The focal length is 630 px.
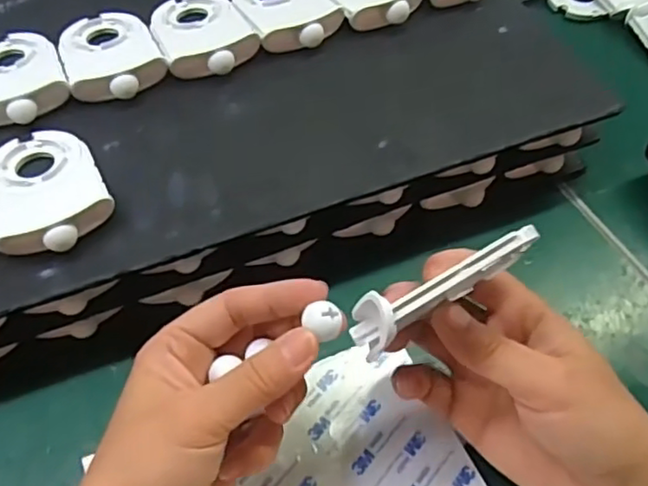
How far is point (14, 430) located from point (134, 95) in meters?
0.198

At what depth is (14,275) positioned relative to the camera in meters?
0.309

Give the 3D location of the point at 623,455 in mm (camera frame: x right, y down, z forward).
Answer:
(119, 84, 258)

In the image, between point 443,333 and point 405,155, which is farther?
point 405,155

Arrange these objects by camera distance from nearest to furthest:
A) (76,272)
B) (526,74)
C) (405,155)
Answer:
(76,272), (405,155), (526,74)

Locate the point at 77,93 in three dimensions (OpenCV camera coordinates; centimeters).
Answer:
(-14.8, -8.9, 37.3)

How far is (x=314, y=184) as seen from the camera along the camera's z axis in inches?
13.62

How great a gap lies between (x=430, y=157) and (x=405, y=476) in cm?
16.7

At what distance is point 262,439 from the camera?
0.896ft

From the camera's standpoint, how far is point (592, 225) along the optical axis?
0.404m

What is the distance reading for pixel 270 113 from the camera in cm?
37.5

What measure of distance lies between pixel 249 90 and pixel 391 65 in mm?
92

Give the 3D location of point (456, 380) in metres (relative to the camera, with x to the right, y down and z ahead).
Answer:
(0.063, 0.065, 0.304)

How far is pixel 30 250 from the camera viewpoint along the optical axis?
31.1cm

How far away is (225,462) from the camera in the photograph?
0.870ft

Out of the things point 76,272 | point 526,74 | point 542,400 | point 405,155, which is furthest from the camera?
point 526,74

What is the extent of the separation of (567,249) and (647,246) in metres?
0.048

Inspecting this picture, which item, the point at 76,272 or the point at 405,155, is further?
the point at 405,155

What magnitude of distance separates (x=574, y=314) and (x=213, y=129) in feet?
0.766

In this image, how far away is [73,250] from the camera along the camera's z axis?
0.316 meters

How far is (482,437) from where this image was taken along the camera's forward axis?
0.974 feet

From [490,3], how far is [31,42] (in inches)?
12.25

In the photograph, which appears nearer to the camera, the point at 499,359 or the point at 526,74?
the point at 499,359
